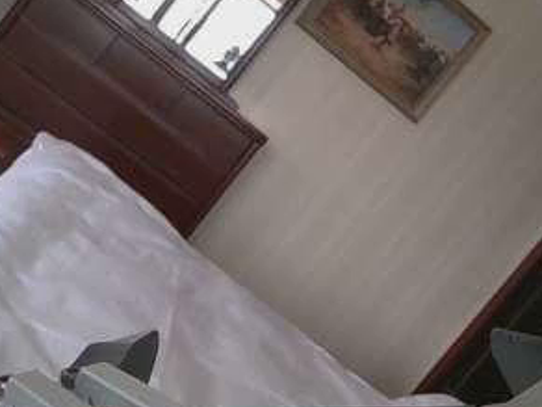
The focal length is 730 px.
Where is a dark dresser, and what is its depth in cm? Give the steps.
Position in the image: (67, 65)
Edges: (2, 23), (228, 182)
Size in pixels = √((228 − 2)² + (182 − 23)²) = 276 px
True size ≈ 112.6 cm
Depth = focal length × true size / size in pixels = 730 × 112.6 / 276 = 297.8 cm
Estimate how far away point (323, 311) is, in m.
3.84
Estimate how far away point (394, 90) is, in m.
3.68
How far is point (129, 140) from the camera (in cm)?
308.4
